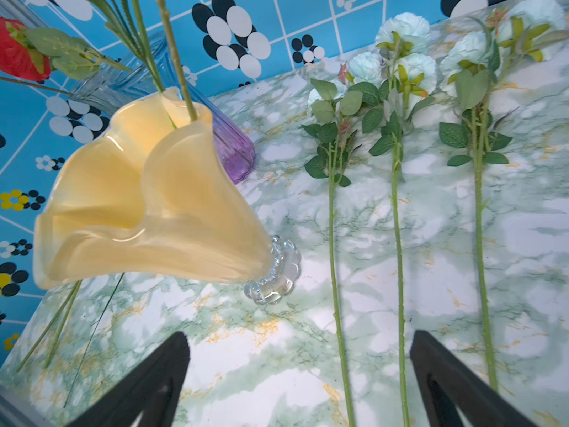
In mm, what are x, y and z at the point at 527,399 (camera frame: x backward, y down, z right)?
(-184, 139, 193)

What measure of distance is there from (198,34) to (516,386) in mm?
747

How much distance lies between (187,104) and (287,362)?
10.23 inches

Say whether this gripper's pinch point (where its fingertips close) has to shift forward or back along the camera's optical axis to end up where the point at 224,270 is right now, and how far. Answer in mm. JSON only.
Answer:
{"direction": "forward", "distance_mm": 120}

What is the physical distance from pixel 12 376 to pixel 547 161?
872 mm

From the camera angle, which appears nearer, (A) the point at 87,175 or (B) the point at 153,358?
(B) the point at 153,358

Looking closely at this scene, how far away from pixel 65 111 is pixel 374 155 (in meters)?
0.829

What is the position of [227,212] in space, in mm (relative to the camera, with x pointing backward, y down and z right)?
(-191, -1, -44)

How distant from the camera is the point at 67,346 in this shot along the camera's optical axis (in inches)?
17.01

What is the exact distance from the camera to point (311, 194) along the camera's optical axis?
0.368 m

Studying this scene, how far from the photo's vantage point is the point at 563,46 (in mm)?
310

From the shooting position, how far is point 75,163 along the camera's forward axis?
0.634 feet

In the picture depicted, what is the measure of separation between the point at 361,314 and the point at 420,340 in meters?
0.185

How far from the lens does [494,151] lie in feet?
0.929

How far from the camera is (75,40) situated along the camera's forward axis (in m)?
0.318

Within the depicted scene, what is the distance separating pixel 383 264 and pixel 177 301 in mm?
307

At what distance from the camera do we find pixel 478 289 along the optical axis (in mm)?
229

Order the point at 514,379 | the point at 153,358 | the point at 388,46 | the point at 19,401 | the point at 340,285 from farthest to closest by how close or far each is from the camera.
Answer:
the point at 19,401 → the point at 388,46 → the point at 340,285 → the point at 514,379 → the point at 153,358

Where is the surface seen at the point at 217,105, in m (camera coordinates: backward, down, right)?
(-0.634, -0.267, -0.174)

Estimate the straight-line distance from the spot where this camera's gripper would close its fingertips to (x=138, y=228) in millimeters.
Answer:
104

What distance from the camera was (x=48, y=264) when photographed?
5.45 inches

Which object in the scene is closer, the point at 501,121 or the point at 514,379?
the point at 514,379

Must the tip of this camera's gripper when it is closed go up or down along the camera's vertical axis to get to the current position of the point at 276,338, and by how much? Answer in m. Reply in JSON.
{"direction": "down", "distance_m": 0.091}

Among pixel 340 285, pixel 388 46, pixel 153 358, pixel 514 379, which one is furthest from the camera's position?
pixel 388 46

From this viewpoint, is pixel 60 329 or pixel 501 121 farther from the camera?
pixel 60 329

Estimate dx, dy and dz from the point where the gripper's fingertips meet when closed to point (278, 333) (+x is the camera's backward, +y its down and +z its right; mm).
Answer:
(-195, 86, -10)

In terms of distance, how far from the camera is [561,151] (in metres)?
0.253
